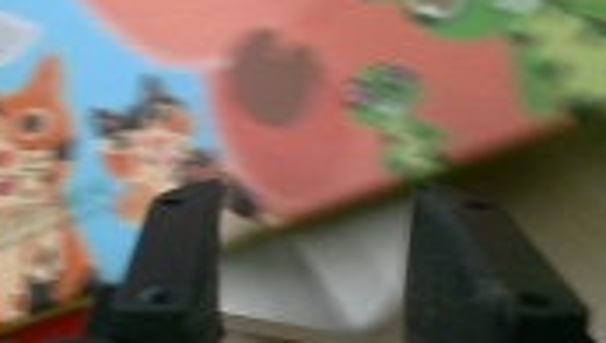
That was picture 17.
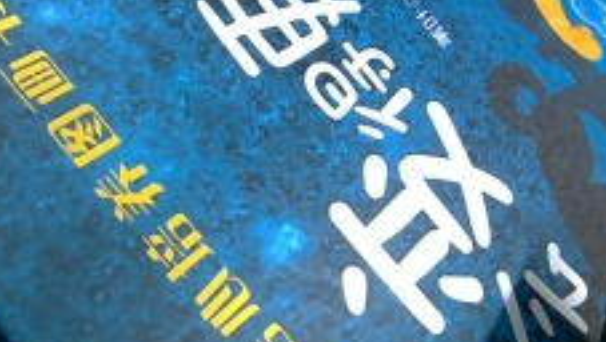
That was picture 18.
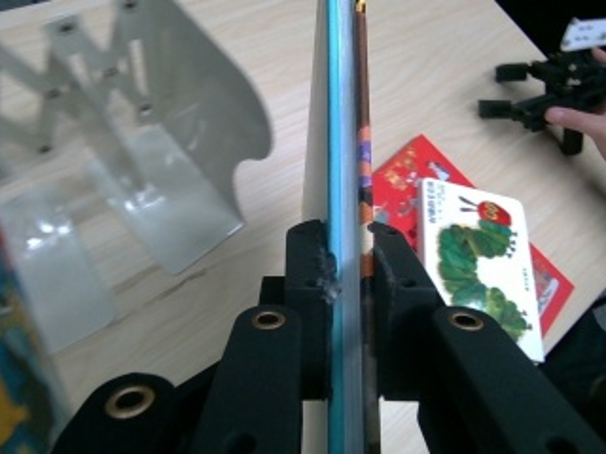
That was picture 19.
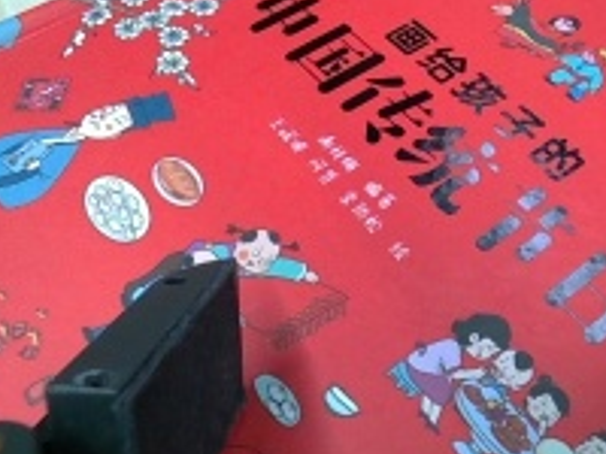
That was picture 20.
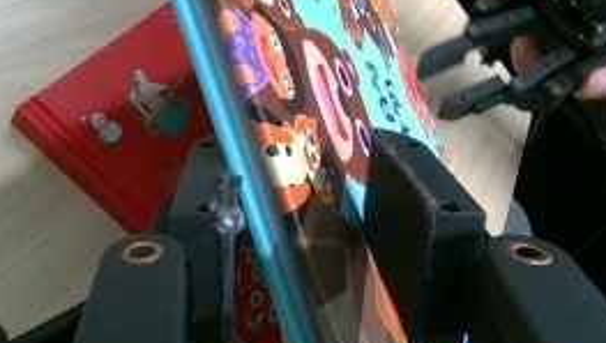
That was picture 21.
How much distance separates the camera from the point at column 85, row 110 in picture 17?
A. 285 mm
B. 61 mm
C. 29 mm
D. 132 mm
D
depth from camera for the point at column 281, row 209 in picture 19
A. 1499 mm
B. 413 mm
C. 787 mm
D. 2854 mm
B
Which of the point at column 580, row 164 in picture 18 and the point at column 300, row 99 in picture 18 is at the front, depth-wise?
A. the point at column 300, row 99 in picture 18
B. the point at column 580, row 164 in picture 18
A
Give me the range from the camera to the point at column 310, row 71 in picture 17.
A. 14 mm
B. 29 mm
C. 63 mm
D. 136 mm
D
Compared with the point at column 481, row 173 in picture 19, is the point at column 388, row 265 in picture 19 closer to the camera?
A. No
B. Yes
B
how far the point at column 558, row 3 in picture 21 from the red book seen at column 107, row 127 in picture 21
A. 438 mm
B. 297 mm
B
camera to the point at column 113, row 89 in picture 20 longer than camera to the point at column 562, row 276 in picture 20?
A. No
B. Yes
B
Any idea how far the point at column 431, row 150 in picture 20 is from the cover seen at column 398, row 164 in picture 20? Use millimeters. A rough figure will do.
8 mm
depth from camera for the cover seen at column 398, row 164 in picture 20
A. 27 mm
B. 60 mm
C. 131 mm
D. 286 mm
C
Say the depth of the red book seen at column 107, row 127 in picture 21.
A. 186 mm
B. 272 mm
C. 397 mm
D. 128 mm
A
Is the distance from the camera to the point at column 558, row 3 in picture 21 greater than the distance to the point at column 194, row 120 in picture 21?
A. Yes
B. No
A
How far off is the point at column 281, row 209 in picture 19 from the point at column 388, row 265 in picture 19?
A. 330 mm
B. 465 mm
A
